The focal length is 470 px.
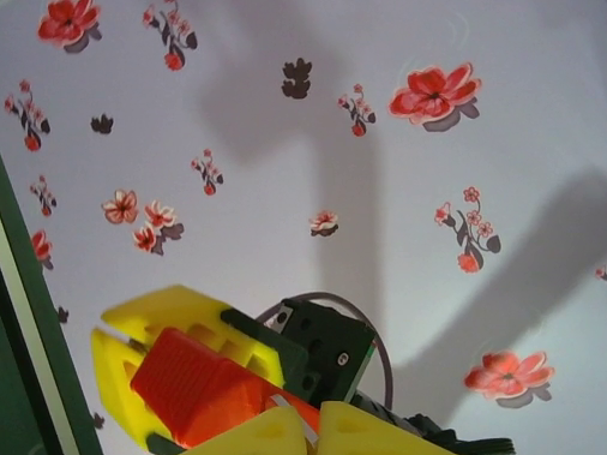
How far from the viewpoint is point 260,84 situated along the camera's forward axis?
688 mm

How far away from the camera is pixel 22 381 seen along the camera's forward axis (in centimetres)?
191.8

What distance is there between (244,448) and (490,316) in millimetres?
644

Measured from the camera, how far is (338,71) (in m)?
0.659

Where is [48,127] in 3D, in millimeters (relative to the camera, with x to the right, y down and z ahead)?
(-426, -166, 779)

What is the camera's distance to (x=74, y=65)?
29.59 inches

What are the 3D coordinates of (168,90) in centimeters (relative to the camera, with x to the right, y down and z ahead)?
(-20.7, -21.0, 72.2)

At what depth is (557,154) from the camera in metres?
0.605

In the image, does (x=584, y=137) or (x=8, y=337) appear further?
(x=8, y=337)

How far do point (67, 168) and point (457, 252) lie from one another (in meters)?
0.638

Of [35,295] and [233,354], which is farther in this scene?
[35,295]

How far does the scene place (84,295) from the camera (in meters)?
0.807

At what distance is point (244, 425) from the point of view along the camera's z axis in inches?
3.14

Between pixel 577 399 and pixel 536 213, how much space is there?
265mm

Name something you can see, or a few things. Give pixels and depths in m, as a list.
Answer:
- red padlock (203, 393): 0.109 m

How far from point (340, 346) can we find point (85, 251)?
72.4 centimetres

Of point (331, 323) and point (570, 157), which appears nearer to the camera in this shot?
point (331, 323)

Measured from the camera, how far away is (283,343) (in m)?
0.163
